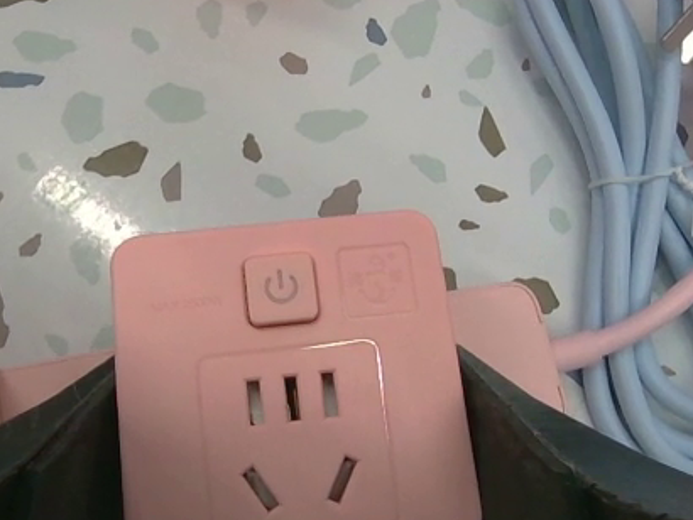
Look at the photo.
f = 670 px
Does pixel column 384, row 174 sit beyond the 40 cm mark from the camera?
Nope.

